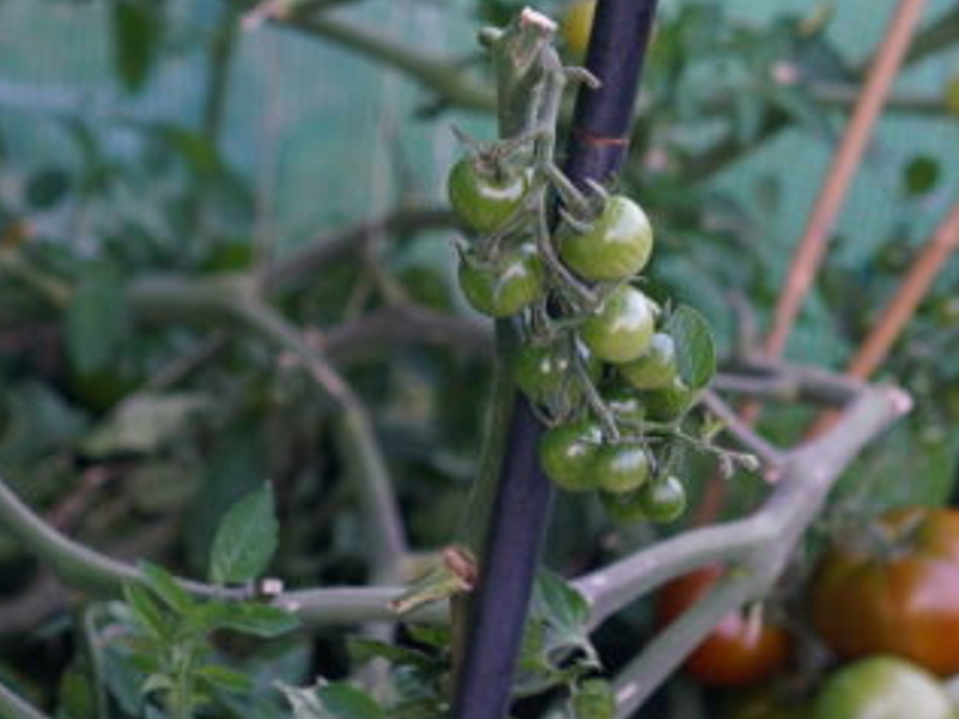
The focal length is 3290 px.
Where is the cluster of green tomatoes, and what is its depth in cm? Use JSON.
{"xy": [584, 329], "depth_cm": 92.5}
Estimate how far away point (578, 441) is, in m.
0.94
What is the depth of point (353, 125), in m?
1.87
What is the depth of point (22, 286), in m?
1.47
